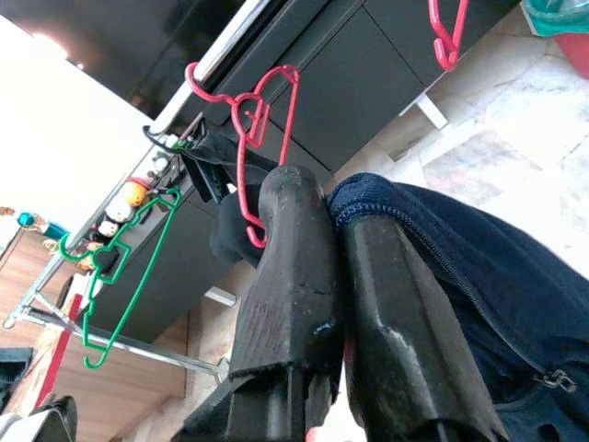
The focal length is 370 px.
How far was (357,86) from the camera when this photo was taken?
2.997 feet

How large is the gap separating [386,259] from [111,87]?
1.196m

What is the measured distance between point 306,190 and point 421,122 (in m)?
1.261

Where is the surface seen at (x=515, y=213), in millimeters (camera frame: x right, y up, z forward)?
(524, 14, 883)

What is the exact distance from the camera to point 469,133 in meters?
1.076

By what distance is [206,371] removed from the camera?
0.918 m

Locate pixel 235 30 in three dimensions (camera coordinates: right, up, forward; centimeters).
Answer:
(-7.6, 23.7, 46.5)

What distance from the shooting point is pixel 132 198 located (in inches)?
53.01

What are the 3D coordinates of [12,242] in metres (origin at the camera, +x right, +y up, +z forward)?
(-1.131, -0.093, 1.477)

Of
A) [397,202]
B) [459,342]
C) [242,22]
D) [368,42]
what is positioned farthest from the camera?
[368,42]

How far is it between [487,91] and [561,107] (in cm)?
22.7

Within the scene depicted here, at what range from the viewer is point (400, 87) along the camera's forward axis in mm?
937

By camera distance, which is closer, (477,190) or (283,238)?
(283,238)

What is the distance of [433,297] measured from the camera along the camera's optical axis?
2.39 inches

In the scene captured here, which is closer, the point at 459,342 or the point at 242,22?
the point at 459,342

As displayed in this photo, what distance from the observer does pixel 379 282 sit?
0.061 m

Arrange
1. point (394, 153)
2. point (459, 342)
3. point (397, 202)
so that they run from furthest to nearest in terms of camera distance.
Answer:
point (394, 153) > point (397, 202) > point (459, 342)

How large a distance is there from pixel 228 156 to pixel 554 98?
2.956 ft

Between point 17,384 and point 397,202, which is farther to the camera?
point 17,384

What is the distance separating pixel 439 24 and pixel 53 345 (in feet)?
3.134

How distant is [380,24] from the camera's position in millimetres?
838

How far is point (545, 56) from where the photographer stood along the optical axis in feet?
3.369

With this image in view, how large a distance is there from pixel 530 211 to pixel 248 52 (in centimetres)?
80.3
